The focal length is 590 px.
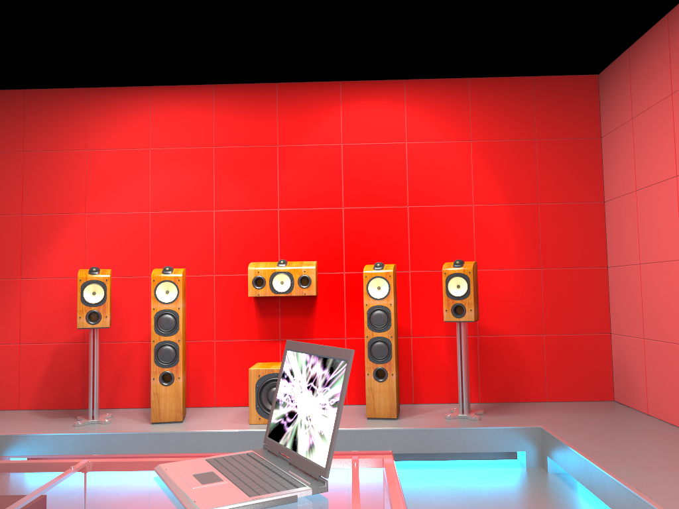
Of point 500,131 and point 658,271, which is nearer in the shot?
point 658,271

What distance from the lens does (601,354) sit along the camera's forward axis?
174 inches

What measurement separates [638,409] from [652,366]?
393mm

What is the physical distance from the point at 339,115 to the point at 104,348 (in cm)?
255

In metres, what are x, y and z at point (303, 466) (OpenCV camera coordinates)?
(-0.08, 0.46, 1.27)

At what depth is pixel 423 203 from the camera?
4.52 metres

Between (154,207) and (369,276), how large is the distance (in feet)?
5.94

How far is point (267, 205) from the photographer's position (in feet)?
14.9

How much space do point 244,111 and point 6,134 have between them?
6.18 feet

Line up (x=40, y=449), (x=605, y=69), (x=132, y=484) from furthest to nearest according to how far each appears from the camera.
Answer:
(x=605, y=69) → (x=40, y=449) → (x=132, y=484)

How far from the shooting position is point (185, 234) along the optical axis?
454cm

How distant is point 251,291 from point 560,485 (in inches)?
92.6

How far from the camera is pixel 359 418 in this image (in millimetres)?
3956

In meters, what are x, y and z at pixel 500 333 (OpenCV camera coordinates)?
(1.22, 0.59, 4.45)

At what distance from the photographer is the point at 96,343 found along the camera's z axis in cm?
400

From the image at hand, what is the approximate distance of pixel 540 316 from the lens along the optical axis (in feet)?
14.6

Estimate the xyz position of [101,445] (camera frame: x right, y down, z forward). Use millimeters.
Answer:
(-1487, 1189, 3668)

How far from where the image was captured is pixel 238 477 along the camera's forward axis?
1.24 meters

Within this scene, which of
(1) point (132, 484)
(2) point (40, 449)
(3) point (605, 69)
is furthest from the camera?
(3) point (605, 69)

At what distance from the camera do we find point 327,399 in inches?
49.6

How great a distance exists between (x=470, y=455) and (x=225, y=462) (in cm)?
283

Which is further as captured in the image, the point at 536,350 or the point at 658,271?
the point at 536,350
